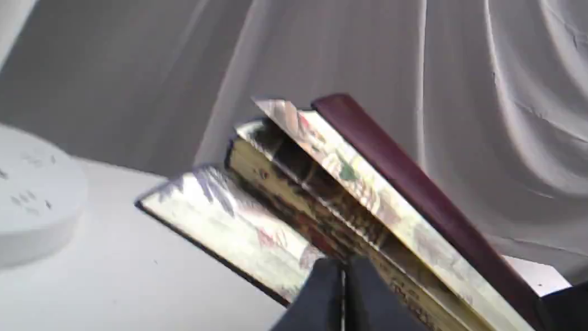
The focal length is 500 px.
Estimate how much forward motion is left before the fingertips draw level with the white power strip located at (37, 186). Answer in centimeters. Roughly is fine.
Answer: 23 cm.
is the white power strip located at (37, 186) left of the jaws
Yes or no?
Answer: yes
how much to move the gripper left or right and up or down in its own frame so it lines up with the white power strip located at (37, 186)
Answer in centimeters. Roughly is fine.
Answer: Left 21 cm; down 6 cm.
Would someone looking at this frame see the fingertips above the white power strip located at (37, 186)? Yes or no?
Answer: No.
